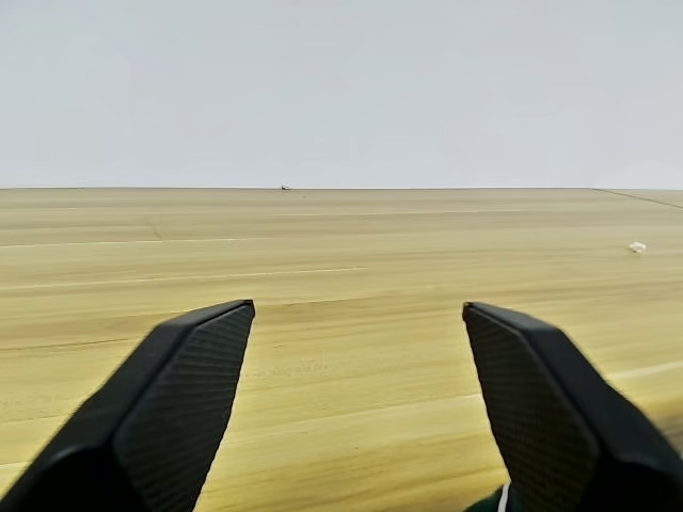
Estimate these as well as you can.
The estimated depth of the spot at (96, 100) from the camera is 54 centimetres.
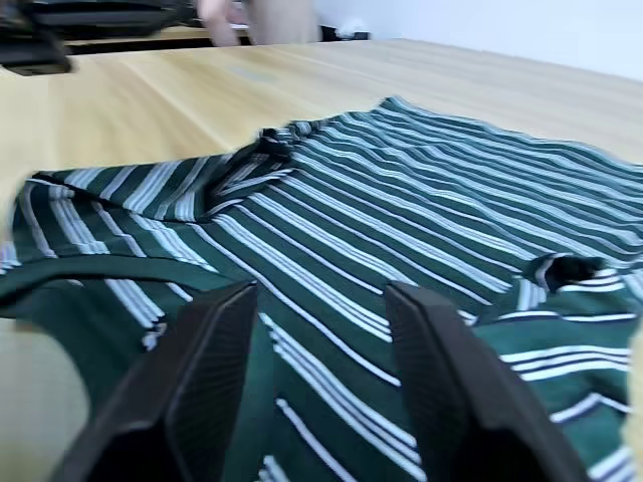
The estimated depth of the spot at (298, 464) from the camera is 10 centimetres.
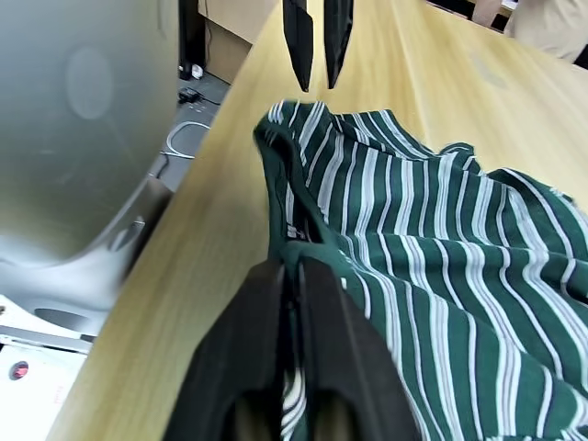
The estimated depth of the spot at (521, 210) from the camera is 24 centimetres.
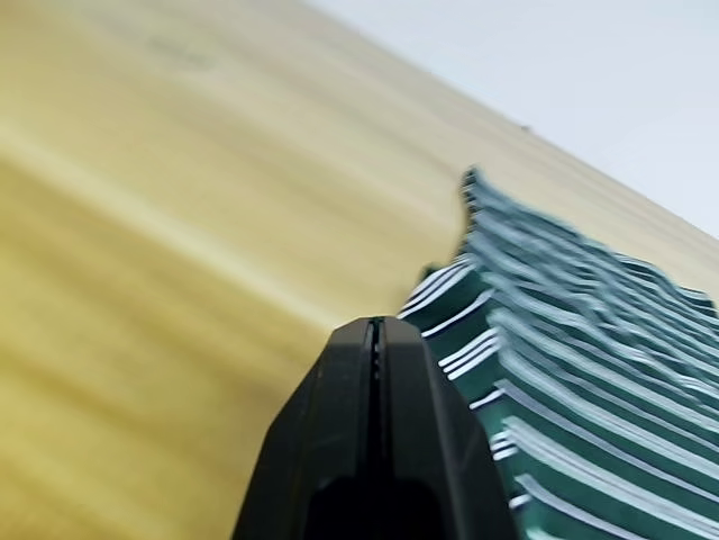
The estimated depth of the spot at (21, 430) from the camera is 8 centimetres.
